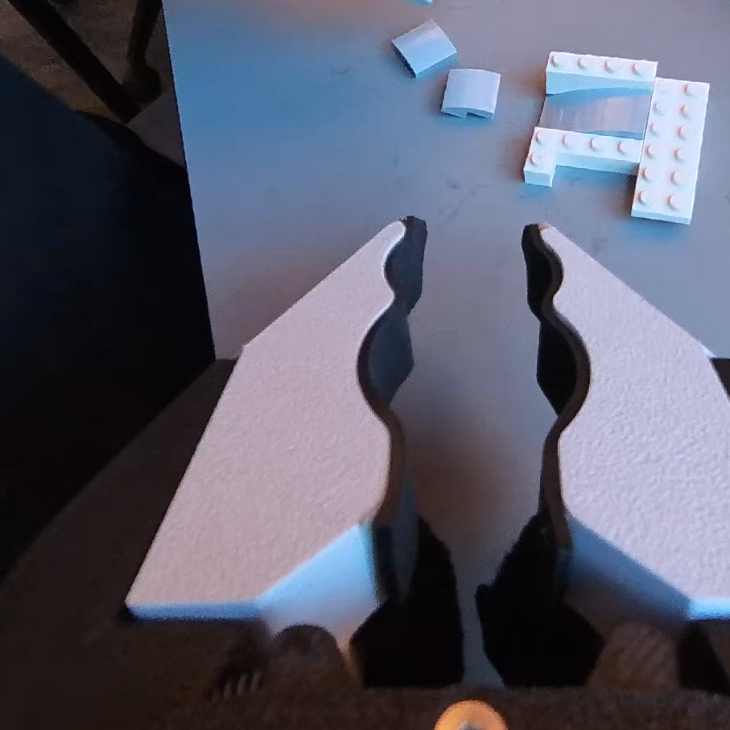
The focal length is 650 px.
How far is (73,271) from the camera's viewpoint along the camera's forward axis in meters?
0.215

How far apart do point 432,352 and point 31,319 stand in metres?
0.113

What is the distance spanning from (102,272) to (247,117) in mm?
68

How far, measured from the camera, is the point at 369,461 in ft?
0.266

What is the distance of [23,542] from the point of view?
7.24 inches

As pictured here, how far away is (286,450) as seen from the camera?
0.277ft

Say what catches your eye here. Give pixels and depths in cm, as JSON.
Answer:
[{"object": "cut-out", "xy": [671, 144], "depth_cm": 16.6}]

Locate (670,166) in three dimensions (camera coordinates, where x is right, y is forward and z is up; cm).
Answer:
(8.6, 16.4, 5.6)

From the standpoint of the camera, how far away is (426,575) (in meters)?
0.155

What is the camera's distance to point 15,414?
19.0cm

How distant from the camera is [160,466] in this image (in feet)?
0.280

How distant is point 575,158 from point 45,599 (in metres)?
0.161

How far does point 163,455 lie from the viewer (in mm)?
86

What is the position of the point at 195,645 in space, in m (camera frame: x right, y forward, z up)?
(-0.015, 0.067, -0.025)
